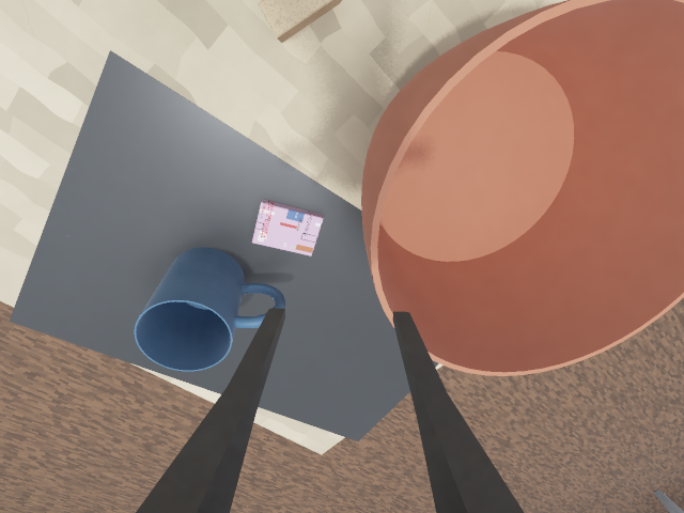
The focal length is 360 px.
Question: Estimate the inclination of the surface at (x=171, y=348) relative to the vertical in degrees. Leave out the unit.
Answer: 0

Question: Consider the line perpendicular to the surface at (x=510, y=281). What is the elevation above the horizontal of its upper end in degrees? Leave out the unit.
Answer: 11

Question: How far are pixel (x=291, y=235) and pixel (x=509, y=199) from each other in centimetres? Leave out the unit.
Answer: 21.6

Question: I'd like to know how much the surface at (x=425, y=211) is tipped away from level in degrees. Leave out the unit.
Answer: 0

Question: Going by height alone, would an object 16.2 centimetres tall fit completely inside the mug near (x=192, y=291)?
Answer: no

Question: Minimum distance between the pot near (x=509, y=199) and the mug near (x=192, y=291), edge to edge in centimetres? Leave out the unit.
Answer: 9.4

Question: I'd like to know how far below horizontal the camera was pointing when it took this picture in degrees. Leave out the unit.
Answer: 60

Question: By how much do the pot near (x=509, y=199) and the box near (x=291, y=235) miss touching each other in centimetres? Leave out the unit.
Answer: 4.1

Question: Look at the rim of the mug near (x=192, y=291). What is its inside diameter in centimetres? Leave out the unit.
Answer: 7.1

